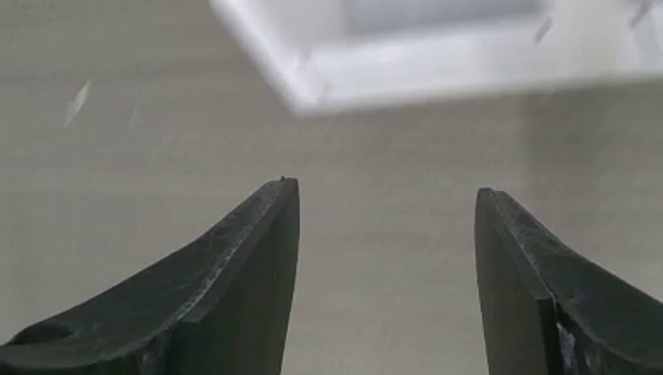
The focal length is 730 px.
Q: Find the distance between the spot at (434, 169) and the camera.
A: 29.9 cm
Q: Find out if the spot at (230, 282) is farther than 20 cm from the camera
A: no
Q: distance camera the spot at (508, 238)
A: 10.9 cm
Q: I'm checking: the spot at (544, 195) further than 20 cm from the camera?
A: yes
